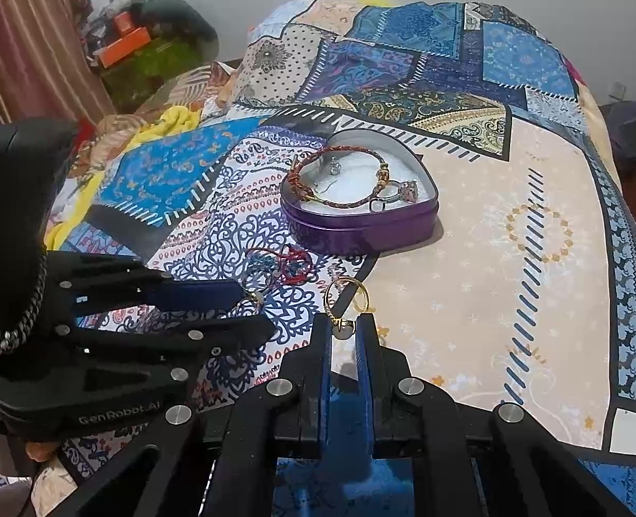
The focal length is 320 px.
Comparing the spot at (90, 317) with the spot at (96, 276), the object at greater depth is the spot at (90, 317).
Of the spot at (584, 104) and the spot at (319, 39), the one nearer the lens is the spot at (584, 104).
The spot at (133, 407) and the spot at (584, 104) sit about 0.707 meters from each other.
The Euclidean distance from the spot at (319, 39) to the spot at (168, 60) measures 1.267 meters.
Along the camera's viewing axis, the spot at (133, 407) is 0.089 meters out.
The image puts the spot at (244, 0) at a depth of 1.228 meters.
